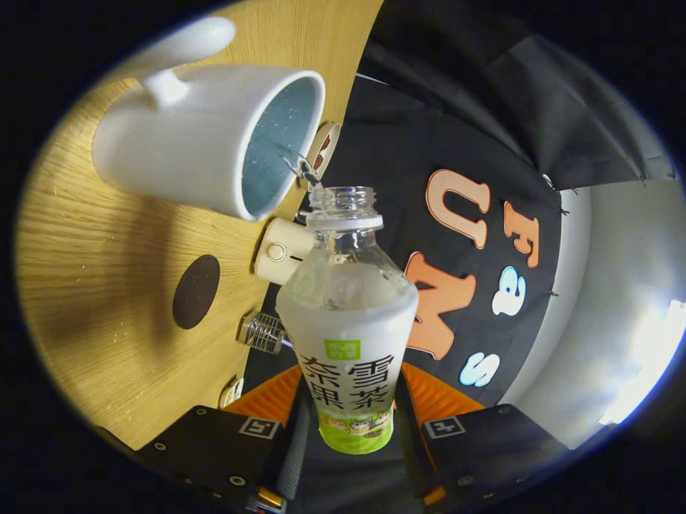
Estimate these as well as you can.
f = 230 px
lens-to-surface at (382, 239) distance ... 71.7 cm.
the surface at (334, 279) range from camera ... 8.7 cm.
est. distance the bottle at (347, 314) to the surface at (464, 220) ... 85.4 cm.
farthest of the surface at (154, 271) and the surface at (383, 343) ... The surface at (154, 271).
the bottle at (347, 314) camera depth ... 7.7 cm.
